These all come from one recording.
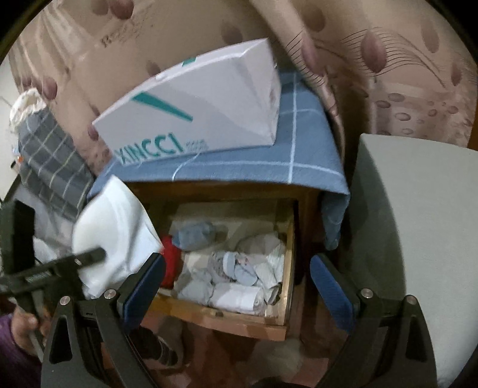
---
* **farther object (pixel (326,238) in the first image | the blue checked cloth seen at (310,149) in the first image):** pixel (326,238) in the first image
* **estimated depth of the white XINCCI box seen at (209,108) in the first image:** 178 mm
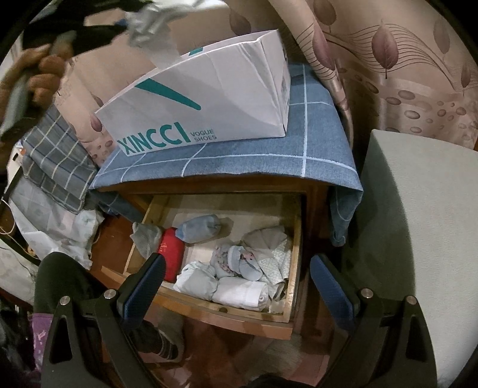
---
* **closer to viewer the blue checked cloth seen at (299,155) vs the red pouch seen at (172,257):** the blue checked cloth
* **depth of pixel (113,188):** 289 mm
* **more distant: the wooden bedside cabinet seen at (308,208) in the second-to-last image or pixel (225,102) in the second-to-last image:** the wooden bedside cabinet seen at (308,208) in the second-to-last image
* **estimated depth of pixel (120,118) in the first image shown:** 207 mm
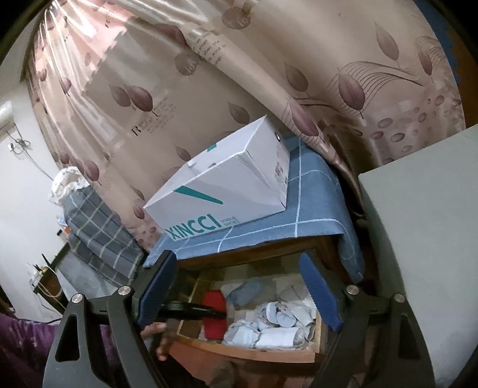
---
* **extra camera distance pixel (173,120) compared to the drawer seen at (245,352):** 369 mm
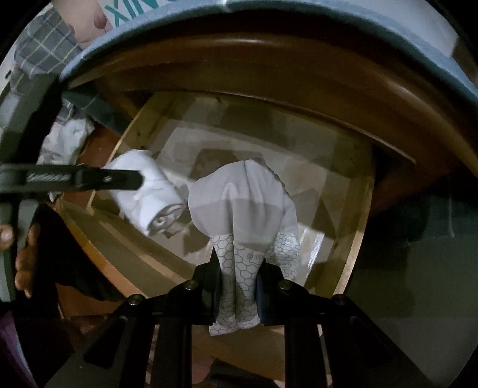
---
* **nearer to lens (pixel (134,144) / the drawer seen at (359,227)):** the drawer seen at (359,227)
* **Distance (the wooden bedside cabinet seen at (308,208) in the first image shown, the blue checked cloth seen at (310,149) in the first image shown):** 114 mm
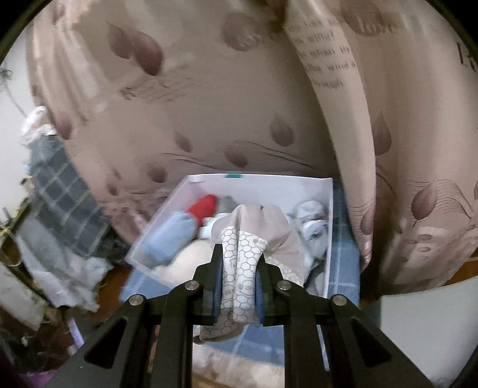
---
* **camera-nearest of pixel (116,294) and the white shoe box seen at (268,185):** the white shoe box seen at (268,185)
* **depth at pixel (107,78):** 333 mm
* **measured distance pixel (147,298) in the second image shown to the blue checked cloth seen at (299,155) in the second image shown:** 166 mm
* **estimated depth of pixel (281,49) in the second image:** 208 mm
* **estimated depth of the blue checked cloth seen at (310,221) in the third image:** 222 mm
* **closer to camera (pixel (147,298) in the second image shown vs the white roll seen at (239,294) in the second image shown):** pixel (147,298) in the second image shown
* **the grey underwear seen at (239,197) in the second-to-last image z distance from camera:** 107 mm
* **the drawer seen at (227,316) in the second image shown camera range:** 197 mm
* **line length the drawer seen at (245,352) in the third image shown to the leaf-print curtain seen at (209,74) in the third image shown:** 646 mm
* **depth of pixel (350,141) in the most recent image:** 181 mm
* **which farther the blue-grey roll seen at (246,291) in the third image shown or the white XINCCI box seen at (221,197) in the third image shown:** the blue-grey roll
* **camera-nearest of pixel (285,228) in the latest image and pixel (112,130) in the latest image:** pixel (285,228) in the latest image
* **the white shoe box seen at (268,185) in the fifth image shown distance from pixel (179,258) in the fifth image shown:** 205 mm
